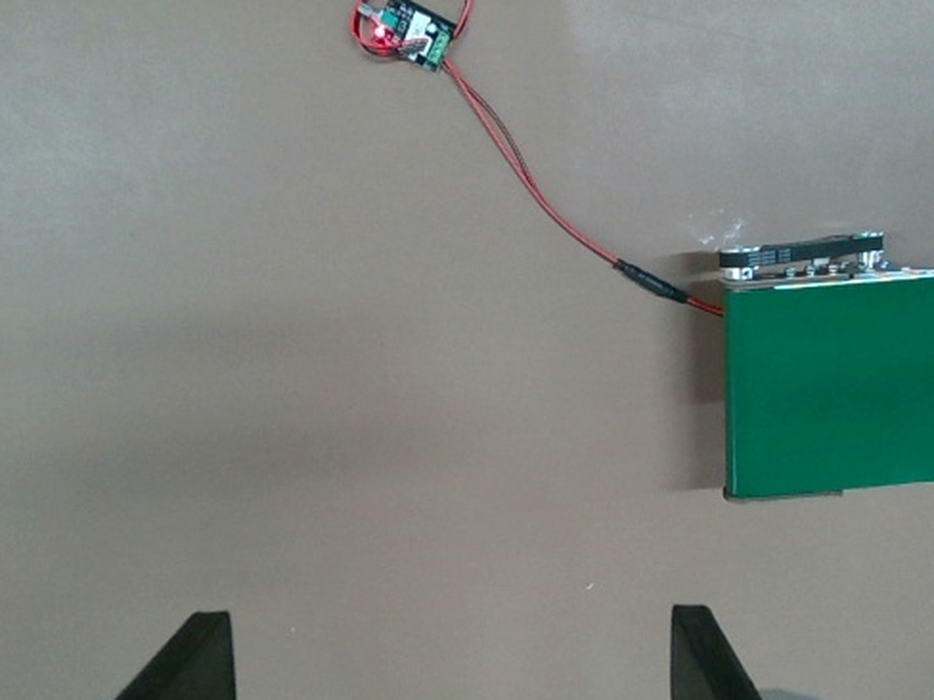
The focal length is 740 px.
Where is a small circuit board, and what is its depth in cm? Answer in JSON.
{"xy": [414, 25], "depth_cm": 50.4}
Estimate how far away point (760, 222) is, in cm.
54.7
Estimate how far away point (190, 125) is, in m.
0.526
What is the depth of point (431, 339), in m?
0.564
